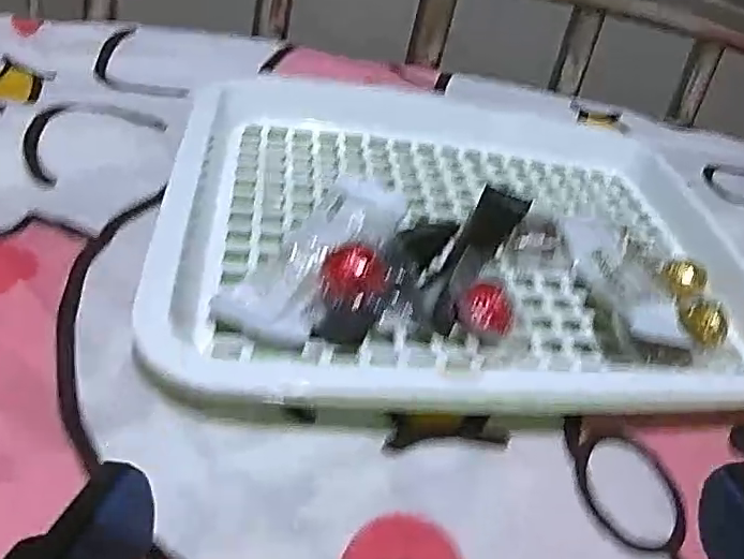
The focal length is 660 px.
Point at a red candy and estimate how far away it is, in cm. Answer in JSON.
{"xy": [354, 276], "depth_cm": 25.9}
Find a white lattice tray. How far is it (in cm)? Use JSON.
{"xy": [264, 145], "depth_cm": 37.7}
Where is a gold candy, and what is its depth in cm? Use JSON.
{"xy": [704, 319], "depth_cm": 30.8}
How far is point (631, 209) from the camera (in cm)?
42.2
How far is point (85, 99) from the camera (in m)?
0.39
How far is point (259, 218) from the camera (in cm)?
31.9
